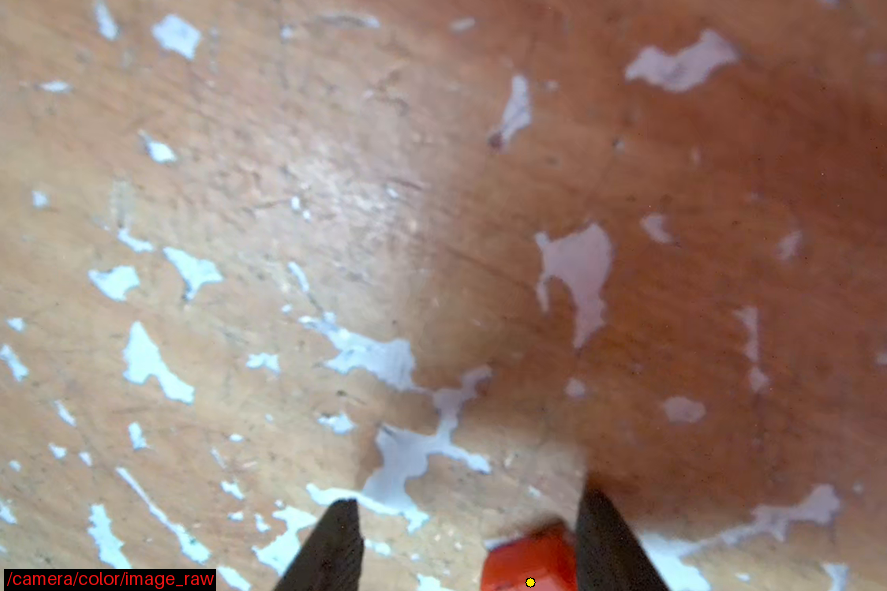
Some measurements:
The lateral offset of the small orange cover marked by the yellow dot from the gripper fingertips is 1.0 centimeters to the right.
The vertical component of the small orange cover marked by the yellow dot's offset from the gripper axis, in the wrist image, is 1.0 centimeters down.
